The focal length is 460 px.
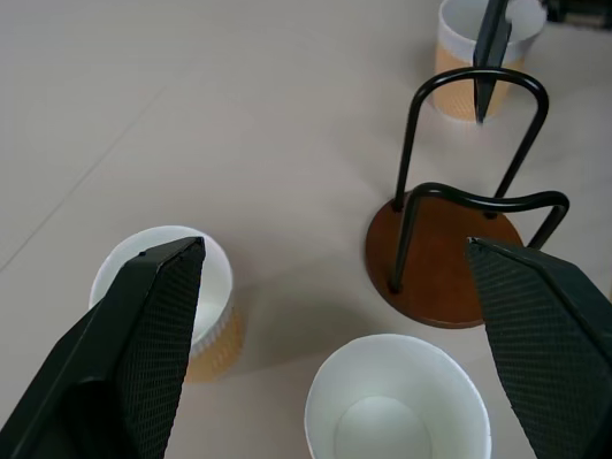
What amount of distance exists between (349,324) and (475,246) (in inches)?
8.17

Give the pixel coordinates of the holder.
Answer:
[446, 272]

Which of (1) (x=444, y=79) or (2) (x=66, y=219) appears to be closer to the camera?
(1) (x=444, y=79)

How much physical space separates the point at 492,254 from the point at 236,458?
8.94 inches

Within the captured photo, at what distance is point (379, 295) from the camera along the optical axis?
1.018 ft

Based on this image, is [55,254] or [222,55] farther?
[222,55]

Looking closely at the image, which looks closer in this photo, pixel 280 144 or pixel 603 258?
pixel 603 258

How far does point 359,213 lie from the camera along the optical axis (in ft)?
1.126

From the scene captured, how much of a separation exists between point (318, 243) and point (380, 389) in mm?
115

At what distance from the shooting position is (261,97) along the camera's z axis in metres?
0.416

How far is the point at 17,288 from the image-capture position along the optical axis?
0.338m

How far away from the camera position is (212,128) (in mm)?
402

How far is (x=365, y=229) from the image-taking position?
0.336 metres

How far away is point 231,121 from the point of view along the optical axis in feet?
1.326

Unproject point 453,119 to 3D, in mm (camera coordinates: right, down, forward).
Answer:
(123, -92, 381)

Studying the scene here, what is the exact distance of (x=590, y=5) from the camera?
0.231 meters

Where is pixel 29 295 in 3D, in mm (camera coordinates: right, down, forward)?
(-210, 50, 335)

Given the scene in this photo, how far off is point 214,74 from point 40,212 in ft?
0.670
